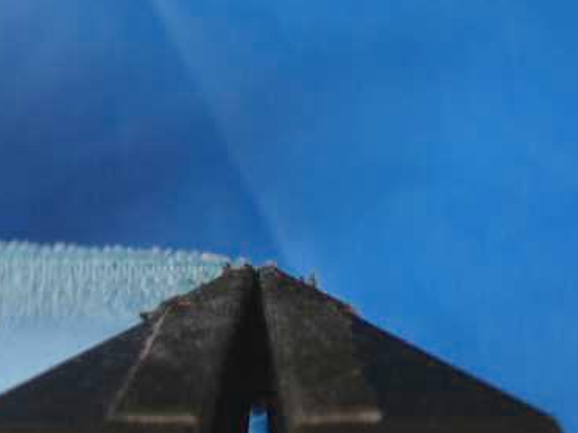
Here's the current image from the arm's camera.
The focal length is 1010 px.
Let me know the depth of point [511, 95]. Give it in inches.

15 in

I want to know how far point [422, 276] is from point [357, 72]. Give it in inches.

3 in

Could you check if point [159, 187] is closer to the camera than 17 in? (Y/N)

Y

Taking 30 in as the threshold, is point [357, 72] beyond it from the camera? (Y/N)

N

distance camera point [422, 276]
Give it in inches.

14 in

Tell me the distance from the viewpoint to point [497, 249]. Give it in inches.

14 in

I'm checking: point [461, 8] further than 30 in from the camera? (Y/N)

N

